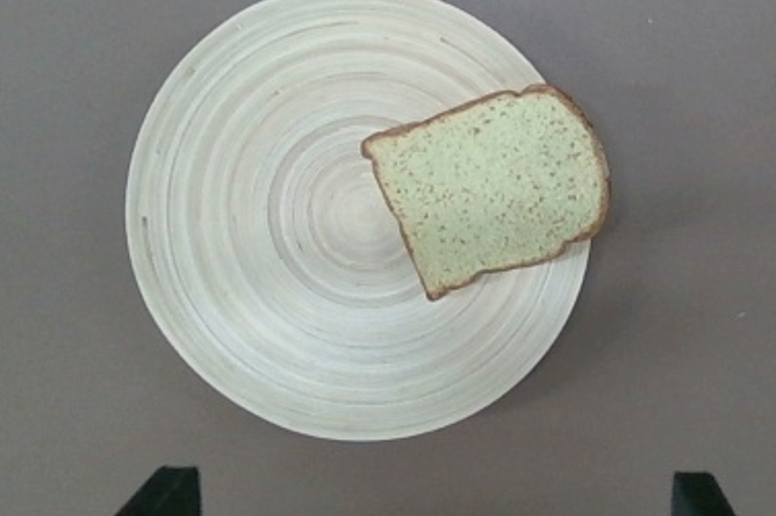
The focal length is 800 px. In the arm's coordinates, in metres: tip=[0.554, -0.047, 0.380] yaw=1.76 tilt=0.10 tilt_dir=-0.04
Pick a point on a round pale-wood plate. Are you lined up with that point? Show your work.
Round pale-wood plate: pixel (274, 274)
Where the gripper would land: (485, 185)
Offset right in the image ≈ -0.144 m
Offset up in the image ≈ -0.063 m
Image right, in the arm's axes = (cos(yaw), sin(yaw)) = (cos(1.76), sin(1.76)) = (-0.188, 0.982)
Image up, in the arm's axes = (-sin(yaw), cos(yaw)) = (-0.982, -0.188)
Move = offset right × image right + offset up × image up = -0.144 × (-0.188, 0.982) + (-0.063) × (-0.982, -0.188) = (0.089, -0.130) m
Goal = tip + move = (0.554, -0.047) + (0.089, -0.130) = (0.643, -0.177) m
Length of the move = √(0.089² + (-0.130)²) = 0.158 m
Lined up (within 0.02 m)? 0.158 ≥ 0.02, so no
